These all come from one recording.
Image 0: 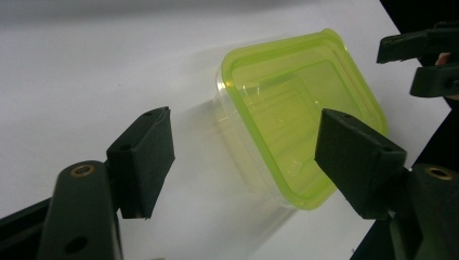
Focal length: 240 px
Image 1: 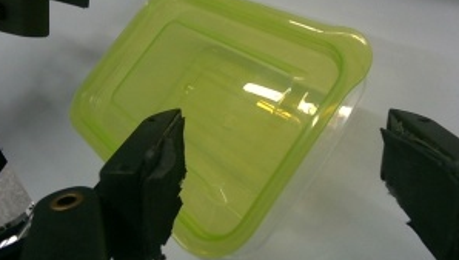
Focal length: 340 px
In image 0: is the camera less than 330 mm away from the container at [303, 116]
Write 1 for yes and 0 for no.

1

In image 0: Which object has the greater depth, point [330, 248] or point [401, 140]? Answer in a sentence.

Point [401, 140] is the farther one.

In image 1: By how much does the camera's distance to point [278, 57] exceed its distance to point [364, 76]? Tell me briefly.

Approximately 33 mm.

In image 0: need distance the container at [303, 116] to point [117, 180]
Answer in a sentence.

My estimate is 193 mm.

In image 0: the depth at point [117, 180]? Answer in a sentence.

The depth is 73 mm.

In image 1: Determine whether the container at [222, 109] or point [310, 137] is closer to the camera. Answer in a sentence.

I'd say point [310, 137].

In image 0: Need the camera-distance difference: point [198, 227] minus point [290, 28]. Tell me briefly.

-126 mm.

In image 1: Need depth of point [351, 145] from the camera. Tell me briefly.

Looks like 170 mm.

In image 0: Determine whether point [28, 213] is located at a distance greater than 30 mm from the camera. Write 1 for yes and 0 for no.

1

